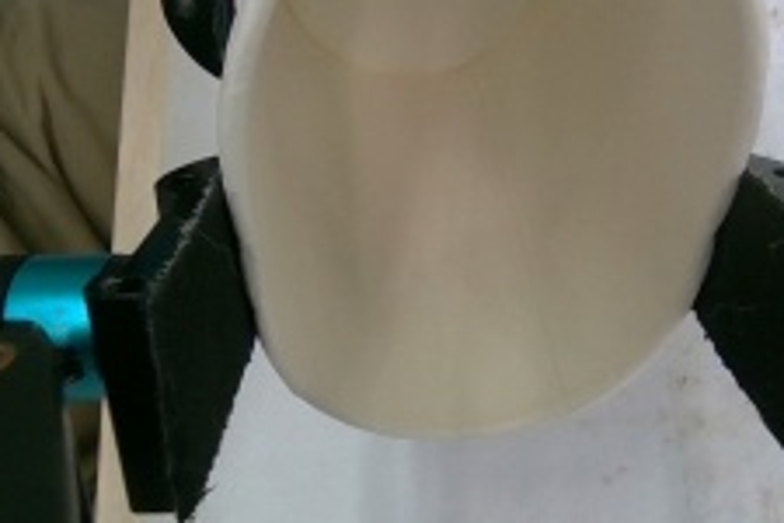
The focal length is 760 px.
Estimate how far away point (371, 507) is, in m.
0.196
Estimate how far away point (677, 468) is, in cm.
20.1
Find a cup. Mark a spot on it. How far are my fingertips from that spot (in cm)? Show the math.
Where the fingertips would meet: pixel (477, 304), depth ≈ 11.2 cm
Cup: pixel (496, 67), depth ≈ 14.8 cm
Forward = object depth − fingertip depth = 14.8 − 11.2 = 3.6 cm
Right of the fingertips ≈ 0.7 cm
Down from the fingertips ≈ -4.3 cm
Total distance = √(forward² + right² + down²) = √(3.6² + 0.7² + (-4.3)²) = 5.7 cm
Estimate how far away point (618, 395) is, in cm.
20.6
